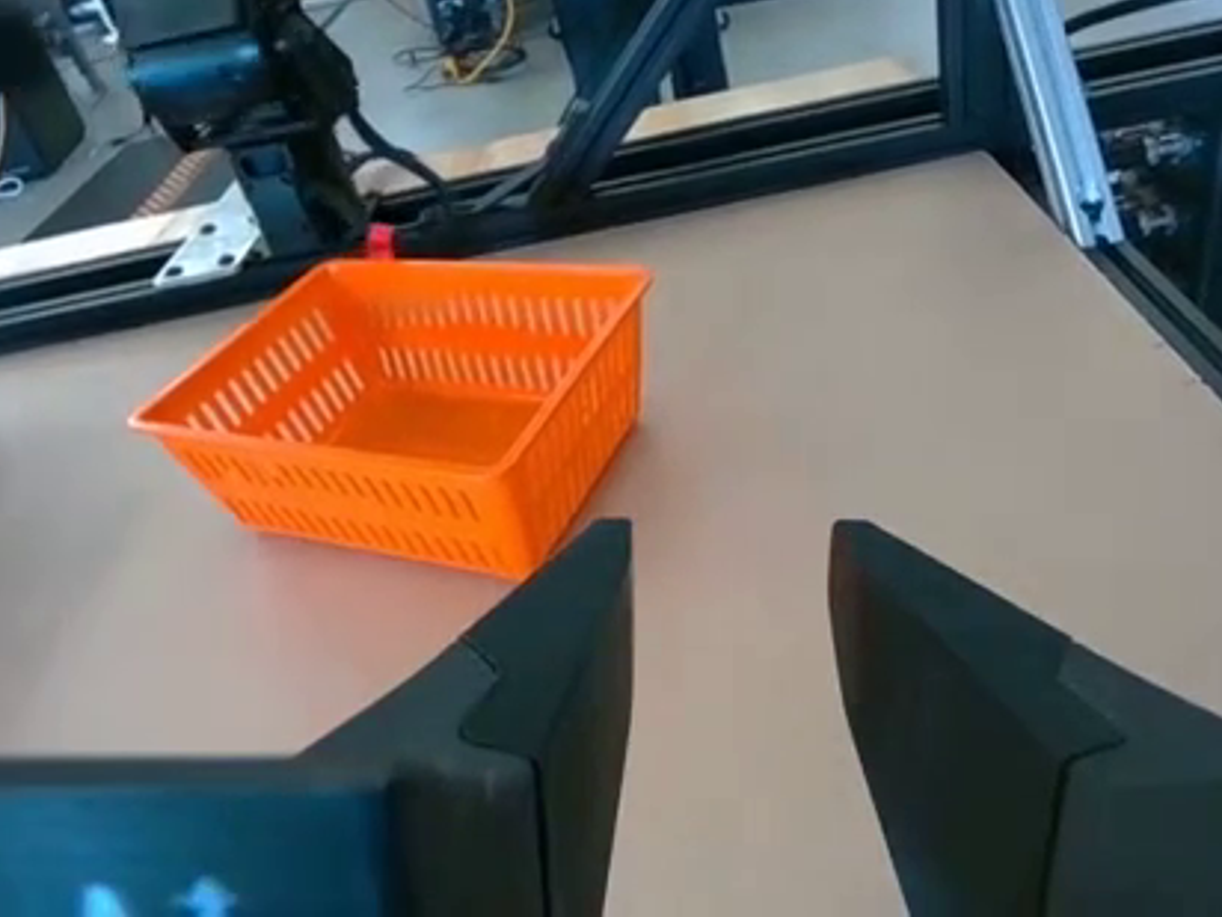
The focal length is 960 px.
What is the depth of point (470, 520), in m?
0.282
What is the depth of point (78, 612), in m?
0.332
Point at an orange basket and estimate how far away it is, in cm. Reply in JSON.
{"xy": [404, 416], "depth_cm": 38.8}
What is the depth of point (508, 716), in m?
0.062
